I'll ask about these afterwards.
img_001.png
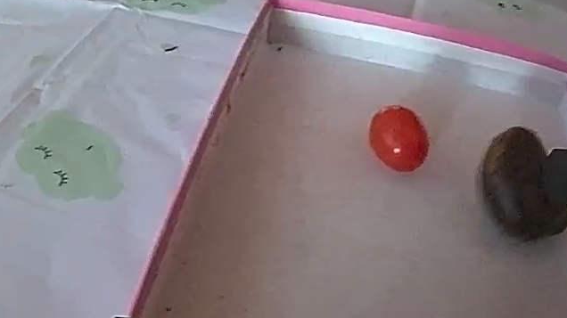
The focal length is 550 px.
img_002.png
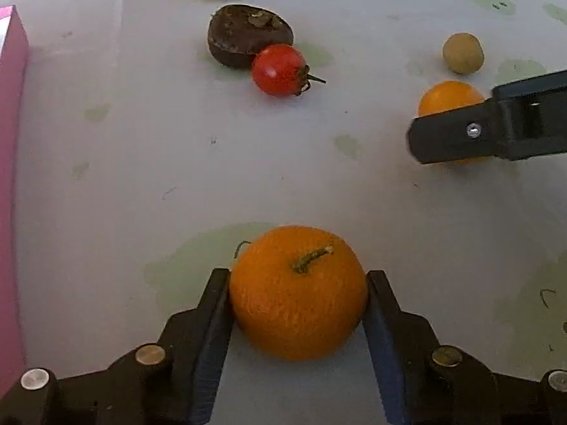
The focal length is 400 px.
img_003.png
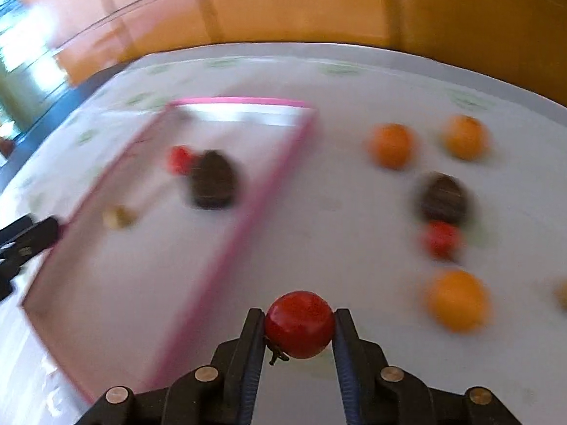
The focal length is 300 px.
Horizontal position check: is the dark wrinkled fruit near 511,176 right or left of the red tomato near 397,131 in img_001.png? Right
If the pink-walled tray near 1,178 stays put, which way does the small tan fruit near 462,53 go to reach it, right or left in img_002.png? Left
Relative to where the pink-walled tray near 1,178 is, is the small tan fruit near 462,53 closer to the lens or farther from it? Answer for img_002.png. Farther
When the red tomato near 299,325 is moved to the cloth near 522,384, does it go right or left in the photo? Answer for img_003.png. Right
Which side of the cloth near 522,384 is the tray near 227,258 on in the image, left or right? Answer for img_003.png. Left
